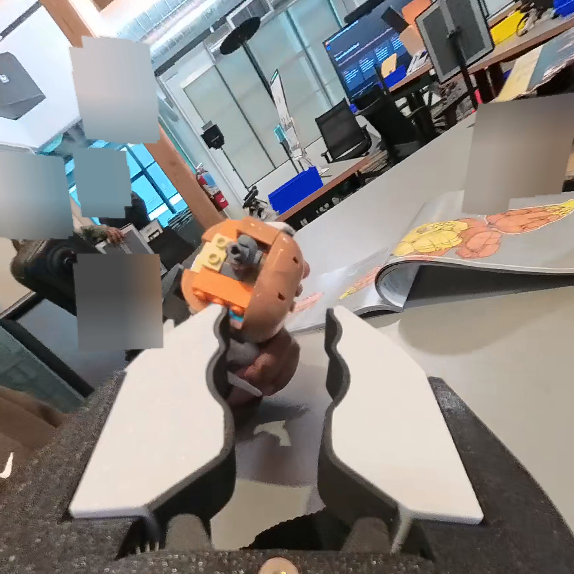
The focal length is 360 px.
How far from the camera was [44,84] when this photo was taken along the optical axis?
3885 millimetres

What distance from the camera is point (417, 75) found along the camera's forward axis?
10.468 feet

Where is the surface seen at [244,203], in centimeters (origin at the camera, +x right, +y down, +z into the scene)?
(-26.8, -48.2, 228.1)

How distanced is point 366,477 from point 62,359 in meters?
0.86

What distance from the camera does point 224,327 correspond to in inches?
4.66

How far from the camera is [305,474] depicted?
209mm

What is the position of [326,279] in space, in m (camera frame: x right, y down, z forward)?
(0.051, -0.005, 0.475)

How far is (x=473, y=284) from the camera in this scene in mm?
287

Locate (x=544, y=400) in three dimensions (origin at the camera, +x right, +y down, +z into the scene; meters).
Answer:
(0.125, 0.057, 0.171)

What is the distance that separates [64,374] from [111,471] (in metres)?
0.83

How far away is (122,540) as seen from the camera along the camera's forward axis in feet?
0.17

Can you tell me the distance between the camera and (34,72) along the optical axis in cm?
384.6

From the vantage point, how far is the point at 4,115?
12.269ft

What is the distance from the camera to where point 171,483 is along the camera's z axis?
0.06 meters

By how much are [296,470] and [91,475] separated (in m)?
0.18
